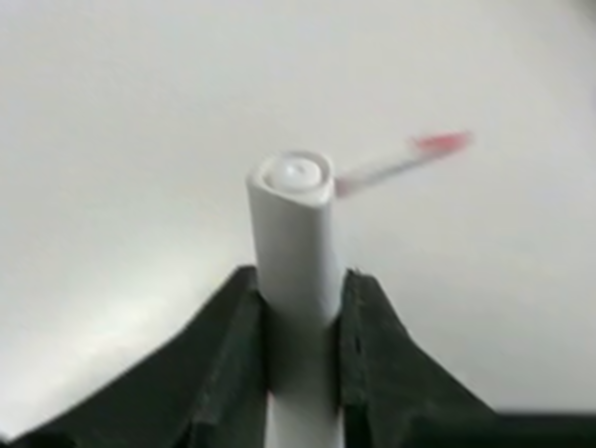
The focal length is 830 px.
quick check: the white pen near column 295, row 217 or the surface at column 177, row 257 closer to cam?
That would be the white pen near column 295, row 217.
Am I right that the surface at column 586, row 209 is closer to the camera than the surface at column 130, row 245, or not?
no
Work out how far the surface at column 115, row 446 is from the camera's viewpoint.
That's 0.073 m.
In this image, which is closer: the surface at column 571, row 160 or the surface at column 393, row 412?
The surface at column 393, row 412, it seems.
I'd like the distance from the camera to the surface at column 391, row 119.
0.544 m or so.
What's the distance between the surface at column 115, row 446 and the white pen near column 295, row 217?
Best guess: 0.048 m.
